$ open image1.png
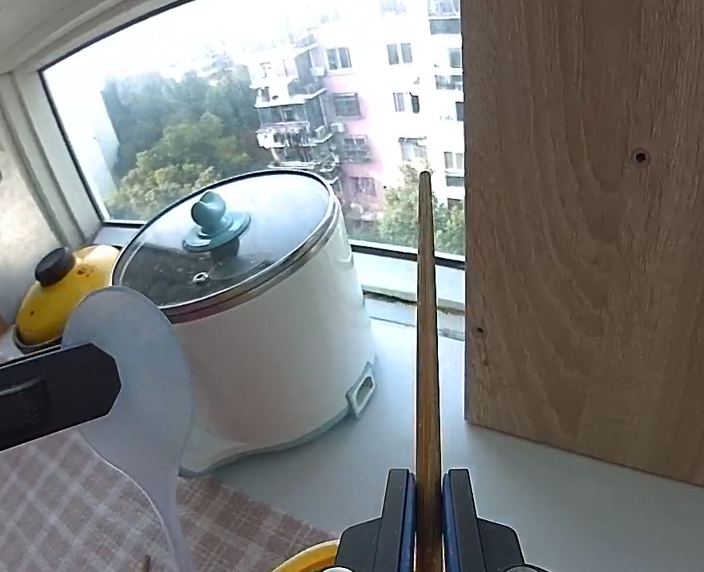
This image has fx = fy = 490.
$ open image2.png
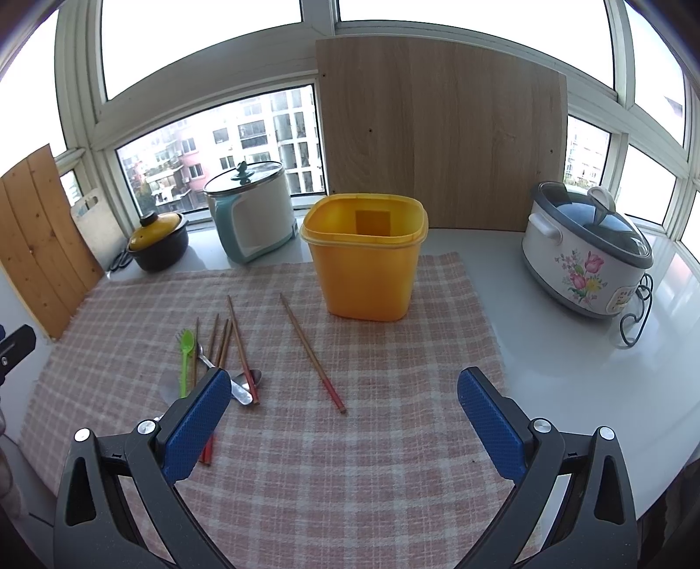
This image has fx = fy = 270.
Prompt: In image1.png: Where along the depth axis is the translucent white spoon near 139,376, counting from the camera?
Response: about 11.7 centimetres

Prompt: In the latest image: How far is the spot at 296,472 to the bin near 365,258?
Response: about 23.9 centimetres

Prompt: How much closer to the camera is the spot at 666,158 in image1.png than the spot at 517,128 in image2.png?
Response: 20.9 centimetres

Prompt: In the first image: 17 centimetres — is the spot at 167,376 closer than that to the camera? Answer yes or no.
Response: yes

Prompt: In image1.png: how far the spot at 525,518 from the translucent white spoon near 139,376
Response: about 25.5 centimetres

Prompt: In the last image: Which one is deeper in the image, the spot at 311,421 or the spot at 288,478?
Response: the spot at 311,421

